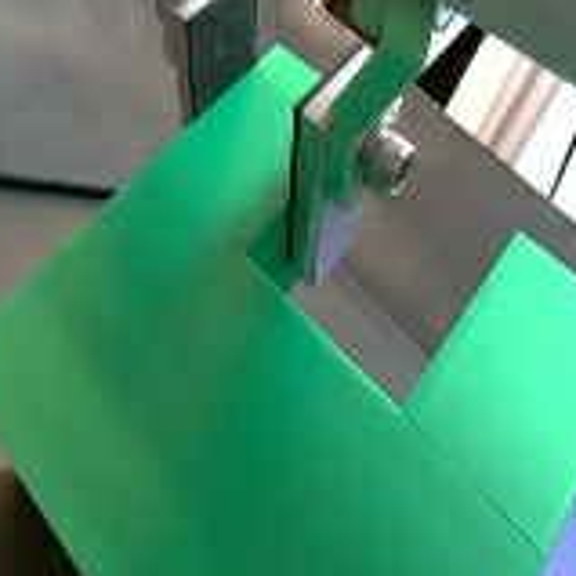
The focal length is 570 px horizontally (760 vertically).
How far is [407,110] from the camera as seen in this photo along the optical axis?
1.882 ft

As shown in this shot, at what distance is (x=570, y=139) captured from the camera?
608 millimetres

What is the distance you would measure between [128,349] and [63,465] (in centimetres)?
2.0

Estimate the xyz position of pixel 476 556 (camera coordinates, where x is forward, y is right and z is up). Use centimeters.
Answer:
(9.5, 3.1, -3.3)

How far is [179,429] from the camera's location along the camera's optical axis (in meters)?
0.100

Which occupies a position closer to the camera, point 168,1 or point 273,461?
point 273,461

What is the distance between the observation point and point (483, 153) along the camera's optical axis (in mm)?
545

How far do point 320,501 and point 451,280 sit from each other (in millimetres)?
472

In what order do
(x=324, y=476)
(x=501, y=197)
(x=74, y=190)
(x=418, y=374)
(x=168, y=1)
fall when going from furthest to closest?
(x=501, y=197), (x=418, y=374), (x=74, y=190), (x=168, y=1), (x=324, y=476)

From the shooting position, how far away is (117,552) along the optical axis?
0.295ft

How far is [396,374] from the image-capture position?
46.8cm

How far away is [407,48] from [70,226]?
0.263 meters

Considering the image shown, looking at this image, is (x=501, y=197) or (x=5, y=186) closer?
(x=5, y=186)

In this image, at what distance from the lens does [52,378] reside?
0.335 feet

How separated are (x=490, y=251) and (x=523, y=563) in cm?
46.6

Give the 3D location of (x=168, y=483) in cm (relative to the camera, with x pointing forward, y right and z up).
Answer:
(9.5, -2.1, -2.5)

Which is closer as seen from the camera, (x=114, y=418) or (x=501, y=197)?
(x=114, y=418)

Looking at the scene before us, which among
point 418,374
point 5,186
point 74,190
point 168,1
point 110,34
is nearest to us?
point 168,1

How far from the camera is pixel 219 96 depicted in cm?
14.3

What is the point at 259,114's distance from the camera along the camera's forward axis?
0.451 ft

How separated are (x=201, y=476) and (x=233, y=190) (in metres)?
0.050

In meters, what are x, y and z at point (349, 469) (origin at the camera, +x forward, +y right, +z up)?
(0.099, 0.011, -0.024)

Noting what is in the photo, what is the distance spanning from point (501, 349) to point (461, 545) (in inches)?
1.20
